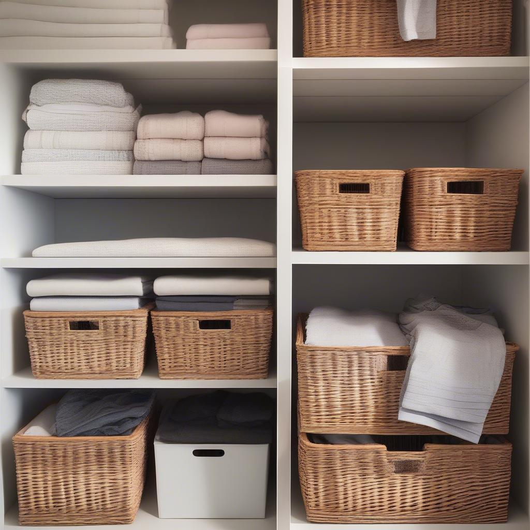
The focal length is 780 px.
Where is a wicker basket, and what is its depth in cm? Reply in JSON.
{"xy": [369, 389], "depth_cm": 194.5}
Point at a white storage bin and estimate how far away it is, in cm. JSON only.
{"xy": [211, 480], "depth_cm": 208.9}
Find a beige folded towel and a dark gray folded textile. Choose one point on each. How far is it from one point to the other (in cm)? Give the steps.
Beige folded towel: at (168, 149), depth ≈ 209.3 cm
Dark gray folded textile: at (102, 412), depth ≈ 207.0 cm
Offset across the image ≈ 72.1 cm
Depth offset = 209.3 - 207.0 = 2.3 cm
Total distance = √(offset across the image² + depth offset²) = √(72.1² + 2.3²) = 72.1 cm
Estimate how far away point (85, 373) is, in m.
2.080
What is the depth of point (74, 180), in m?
2.052
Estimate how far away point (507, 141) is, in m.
2.088
